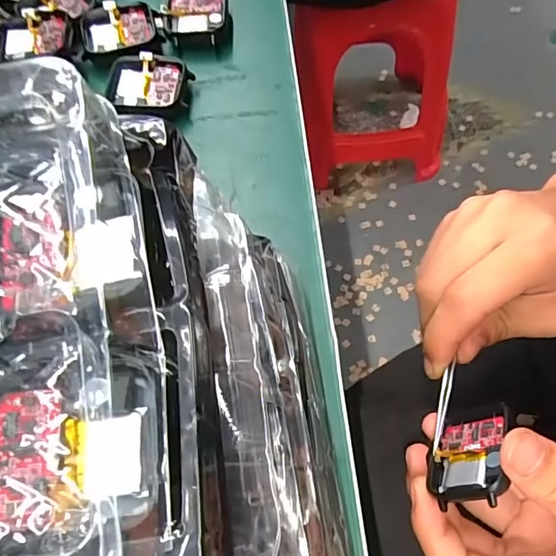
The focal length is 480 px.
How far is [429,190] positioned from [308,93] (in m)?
0.38

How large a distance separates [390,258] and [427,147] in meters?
0.28

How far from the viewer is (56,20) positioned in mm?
308

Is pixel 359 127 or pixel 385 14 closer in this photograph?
pixel 385 14

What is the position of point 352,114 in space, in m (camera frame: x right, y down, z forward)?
(0.207, -0.419, 1.364)

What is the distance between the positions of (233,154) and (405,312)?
80.1 centimetres

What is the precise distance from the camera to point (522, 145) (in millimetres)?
1247

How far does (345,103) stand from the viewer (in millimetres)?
1372

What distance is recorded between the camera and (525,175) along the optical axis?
3.896 feet

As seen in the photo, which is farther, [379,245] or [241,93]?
[379,245]

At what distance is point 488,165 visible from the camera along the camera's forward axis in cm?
120.9

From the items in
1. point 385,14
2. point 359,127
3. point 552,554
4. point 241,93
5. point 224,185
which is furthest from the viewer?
point 359,127

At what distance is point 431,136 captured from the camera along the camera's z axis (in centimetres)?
114.2

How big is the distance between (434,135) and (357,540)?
1.10m

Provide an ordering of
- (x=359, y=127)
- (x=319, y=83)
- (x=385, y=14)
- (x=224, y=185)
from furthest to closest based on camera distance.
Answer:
(x=359, y=127) → (x=319, y=83) → (x=385, y=14) → (x=224, y=185)

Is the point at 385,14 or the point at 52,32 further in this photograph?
the point at 385,14

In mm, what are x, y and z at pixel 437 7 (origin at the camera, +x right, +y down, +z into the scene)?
(293, -472, 947)

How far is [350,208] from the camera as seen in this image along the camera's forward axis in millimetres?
1185

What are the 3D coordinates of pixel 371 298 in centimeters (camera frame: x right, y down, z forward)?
(20.8, 5.3, 103.8)

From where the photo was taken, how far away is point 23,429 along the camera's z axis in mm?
104

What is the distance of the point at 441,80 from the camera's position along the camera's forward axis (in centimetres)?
110.2

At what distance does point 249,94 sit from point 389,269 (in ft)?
2.70

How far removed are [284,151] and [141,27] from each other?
12.1 centimetres
